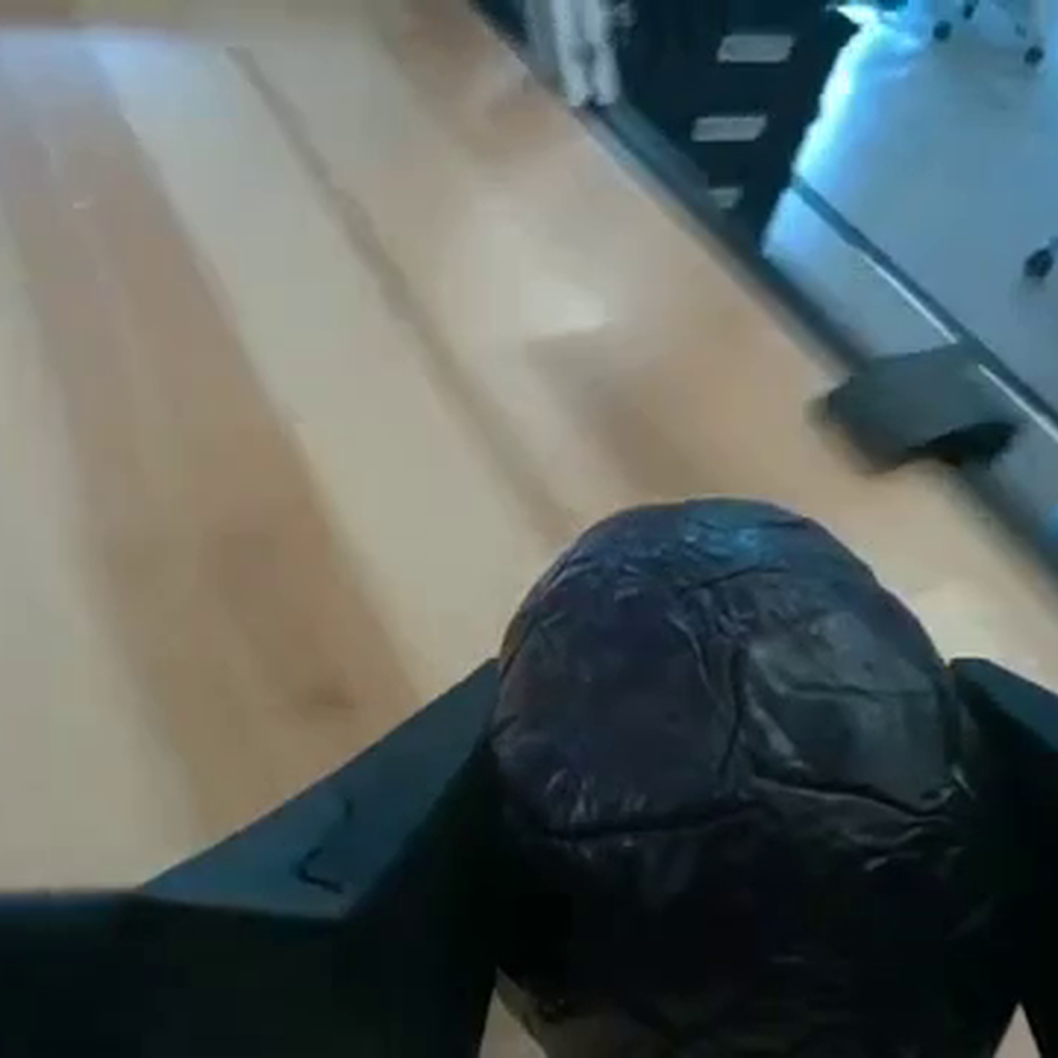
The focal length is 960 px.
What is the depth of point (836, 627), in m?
0.082
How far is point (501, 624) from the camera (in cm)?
17.2
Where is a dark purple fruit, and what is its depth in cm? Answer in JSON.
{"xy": [730, 756], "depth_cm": 7.4}
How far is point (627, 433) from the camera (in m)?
0.217
